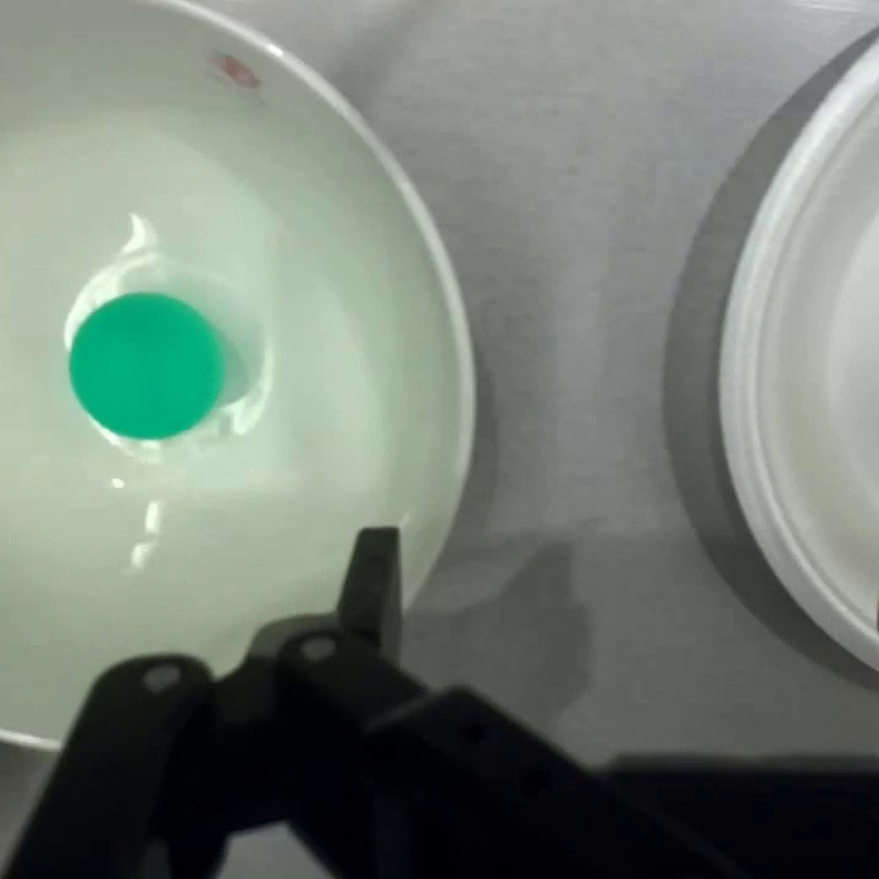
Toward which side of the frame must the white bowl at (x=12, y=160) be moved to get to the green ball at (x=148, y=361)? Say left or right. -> Right.
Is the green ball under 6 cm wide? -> Yes.
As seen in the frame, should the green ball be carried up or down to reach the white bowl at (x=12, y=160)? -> Up.
